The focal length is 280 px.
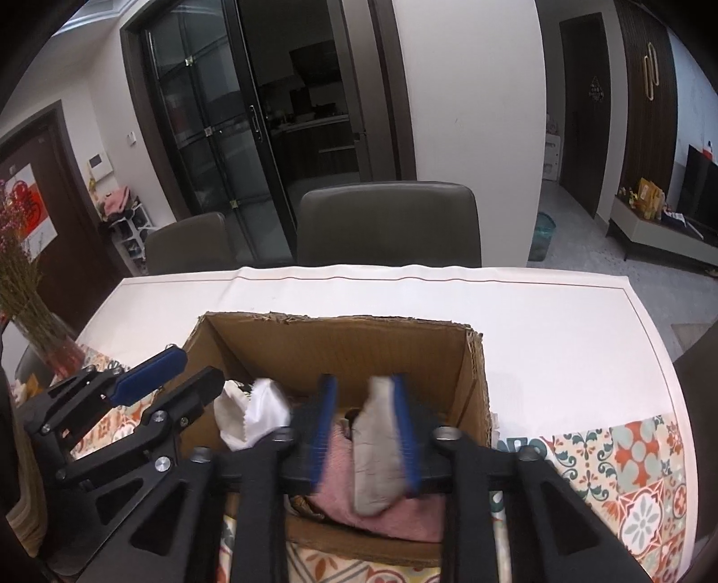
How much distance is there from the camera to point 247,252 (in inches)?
70.59

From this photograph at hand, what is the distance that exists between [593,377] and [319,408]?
36.2cm

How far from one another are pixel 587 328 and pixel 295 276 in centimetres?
51.1

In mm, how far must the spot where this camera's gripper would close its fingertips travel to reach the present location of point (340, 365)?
106

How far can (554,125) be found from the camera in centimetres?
209.7

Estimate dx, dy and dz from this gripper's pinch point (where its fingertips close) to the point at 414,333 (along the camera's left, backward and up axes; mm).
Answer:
(-34, -59, 19)

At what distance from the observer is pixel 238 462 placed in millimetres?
66

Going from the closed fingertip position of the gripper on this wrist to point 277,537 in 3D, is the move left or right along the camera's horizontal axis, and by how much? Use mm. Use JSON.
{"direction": "left", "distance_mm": 20}

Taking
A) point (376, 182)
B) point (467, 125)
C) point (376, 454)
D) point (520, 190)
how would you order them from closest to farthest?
1. point (376, 454)
2. point (376, 182)
3. point (467, 125)
4. point (520, 190)

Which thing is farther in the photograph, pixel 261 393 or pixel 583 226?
pixel 583 226

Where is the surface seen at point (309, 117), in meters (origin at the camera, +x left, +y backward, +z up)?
(0.656, -2.759, 2.347)

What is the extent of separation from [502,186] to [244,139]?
132.8 cm

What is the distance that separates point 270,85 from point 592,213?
391.6cm

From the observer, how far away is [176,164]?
1304mm

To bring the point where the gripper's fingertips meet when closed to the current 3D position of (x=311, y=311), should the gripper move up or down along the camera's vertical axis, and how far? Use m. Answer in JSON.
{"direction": "up", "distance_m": 0.032}

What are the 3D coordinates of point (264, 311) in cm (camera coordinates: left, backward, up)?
(16.9, -45.2, -0.5)

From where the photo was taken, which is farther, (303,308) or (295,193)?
(295,193)

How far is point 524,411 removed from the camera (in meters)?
0.260

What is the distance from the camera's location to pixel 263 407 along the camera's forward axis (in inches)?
8.20

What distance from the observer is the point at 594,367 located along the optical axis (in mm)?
270

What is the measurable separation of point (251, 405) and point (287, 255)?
1.675m

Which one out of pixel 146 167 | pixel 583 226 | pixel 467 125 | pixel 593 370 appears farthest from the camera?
pixel 583 226

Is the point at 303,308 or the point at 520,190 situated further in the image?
the point at 520,190

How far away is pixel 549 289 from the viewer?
38.5 cm

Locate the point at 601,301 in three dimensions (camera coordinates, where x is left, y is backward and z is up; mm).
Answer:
(-406, -342, 13)

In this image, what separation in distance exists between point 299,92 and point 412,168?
2814 mm

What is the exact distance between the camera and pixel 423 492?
6.5cm
